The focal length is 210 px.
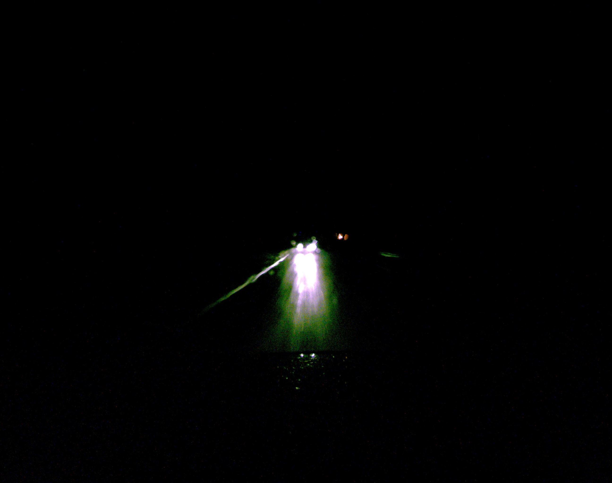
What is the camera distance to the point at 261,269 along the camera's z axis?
12.0 m

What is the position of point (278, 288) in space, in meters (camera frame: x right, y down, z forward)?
(-1.06, 1.63, 7.93)

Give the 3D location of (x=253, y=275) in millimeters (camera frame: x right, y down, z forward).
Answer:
(-2505, 1479, 10065)

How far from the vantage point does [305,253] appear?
28110 millimetres

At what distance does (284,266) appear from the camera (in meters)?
14.8

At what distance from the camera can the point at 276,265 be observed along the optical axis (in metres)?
15.6

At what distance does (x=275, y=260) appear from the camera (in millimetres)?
16704

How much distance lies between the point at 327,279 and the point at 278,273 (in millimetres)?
3257

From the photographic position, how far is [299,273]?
11233 mm

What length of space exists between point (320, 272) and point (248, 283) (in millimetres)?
4341

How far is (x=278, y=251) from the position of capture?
29.9m

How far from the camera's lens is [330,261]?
17339 millimetres

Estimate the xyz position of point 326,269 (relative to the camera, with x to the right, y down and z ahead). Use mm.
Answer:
(1133, 1508, 12793)

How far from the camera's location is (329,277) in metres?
9.98
